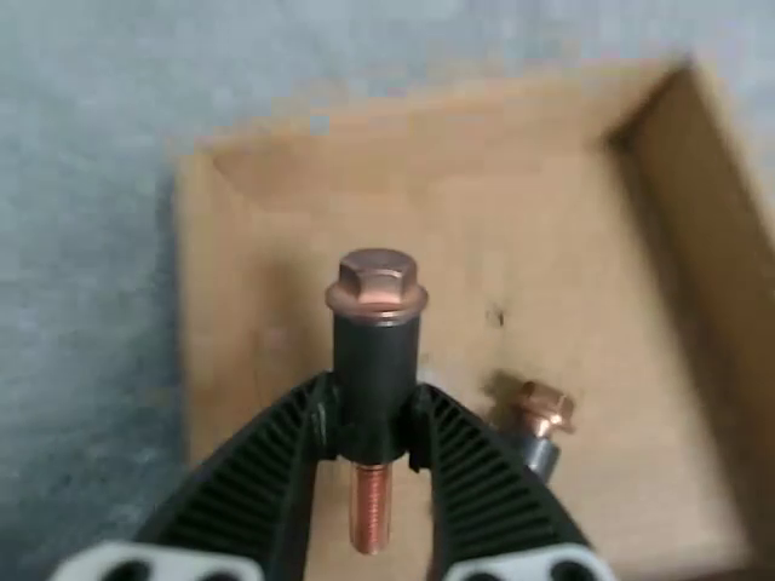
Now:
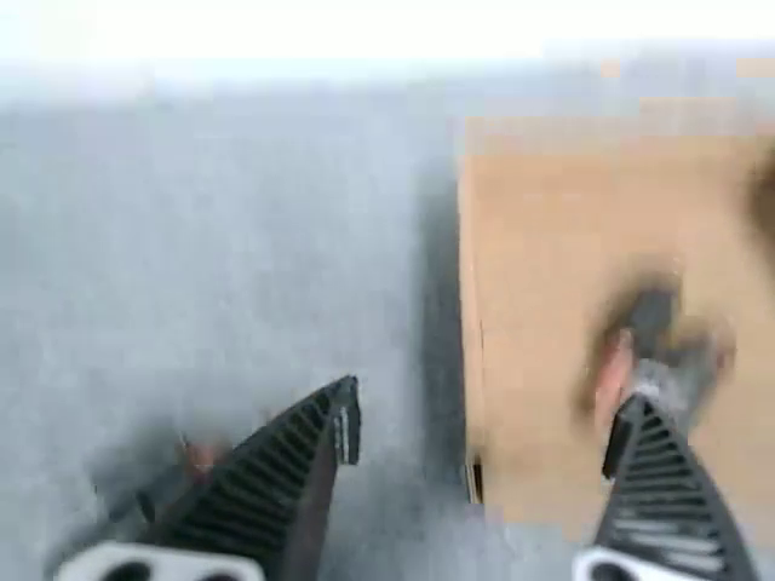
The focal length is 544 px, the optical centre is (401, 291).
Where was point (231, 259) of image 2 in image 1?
out of view
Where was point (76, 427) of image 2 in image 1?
out of view
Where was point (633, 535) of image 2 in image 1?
on the gripper
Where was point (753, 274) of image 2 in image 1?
[619, 311]
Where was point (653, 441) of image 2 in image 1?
on the gripper
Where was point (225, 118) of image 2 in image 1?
out of view
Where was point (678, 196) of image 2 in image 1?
[531, 188]
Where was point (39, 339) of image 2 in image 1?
out of view
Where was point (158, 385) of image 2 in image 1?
out of view
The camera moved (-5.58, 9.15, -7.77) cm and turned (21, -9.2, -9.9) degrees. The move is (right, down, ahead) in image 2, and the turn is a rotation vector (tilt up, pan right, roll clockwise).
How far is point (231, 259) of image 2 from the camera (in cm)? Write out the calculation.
In image 1: out of view, so can't triangulate
Estimated depth ≈ 27.5 cm
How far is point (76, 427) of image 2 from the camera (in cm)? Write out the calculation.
In image 1: out of view, so can't triangulate
Estimated depth ≈ 22.3 cm
